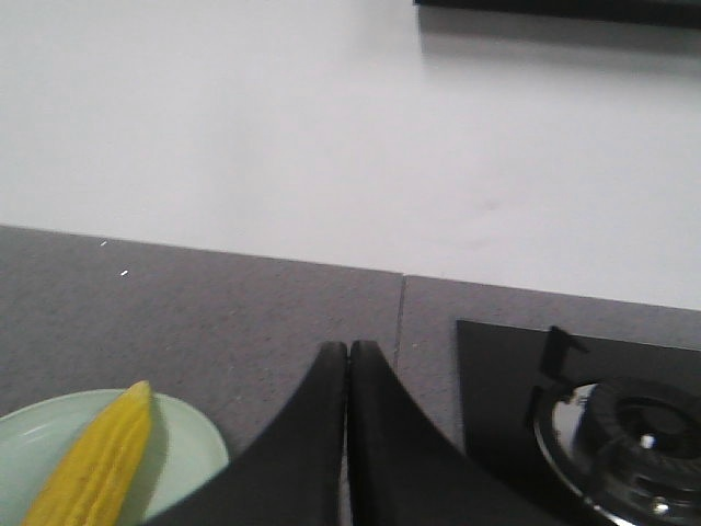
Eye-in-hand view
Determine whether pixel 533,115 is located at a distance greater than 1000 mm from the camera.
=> No
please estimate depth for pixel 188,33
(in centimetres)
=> About 60.4 cm.
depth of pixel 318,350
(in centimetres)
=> 53.6 cm, roughly.
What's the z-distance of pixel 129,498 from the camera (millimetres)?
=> It's roughly 357 mm from the lens.
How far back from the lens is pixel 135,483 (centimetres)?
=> I'd say 36.7 cm.
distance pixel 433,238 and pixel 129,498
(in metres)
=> Around 0.440 m.
